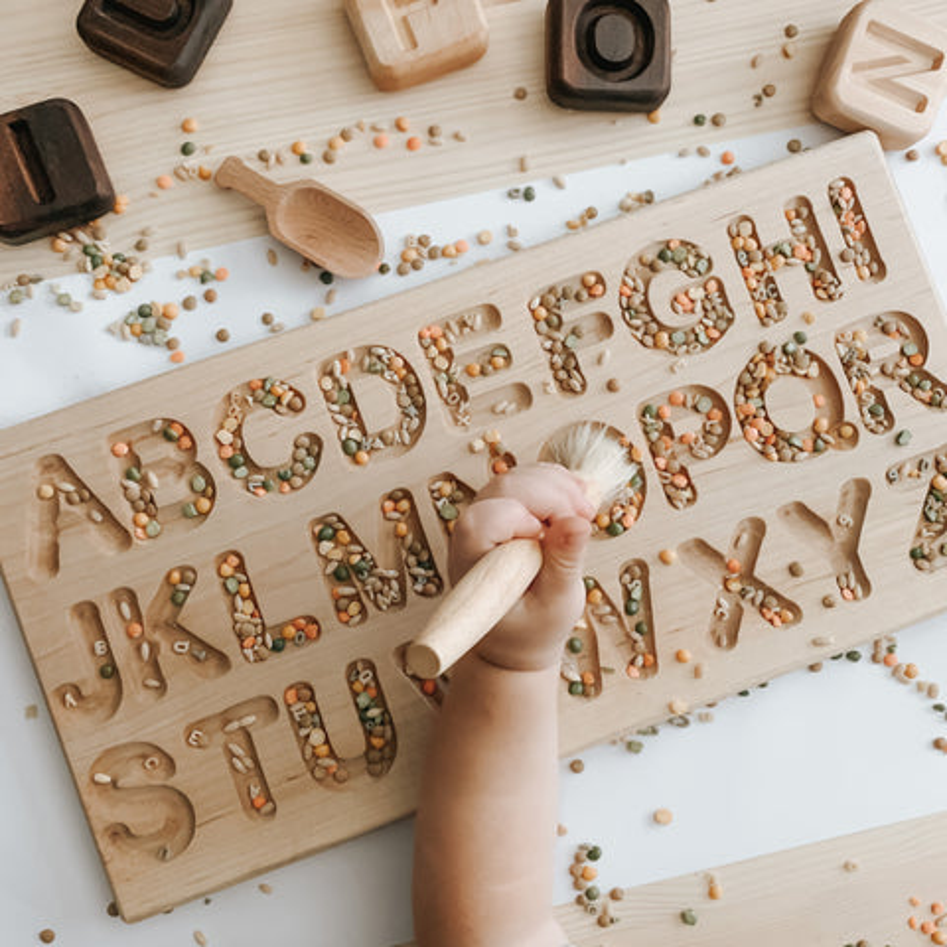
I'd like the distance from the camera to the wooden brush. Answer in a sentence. It's roughly 580 millimeters from the lens.
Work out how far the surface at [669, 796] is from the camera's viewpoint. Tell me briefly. About 718 millimeters from the camera.
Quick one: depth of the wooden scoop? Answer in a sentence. It's roughly 708 millimeters from the lens.
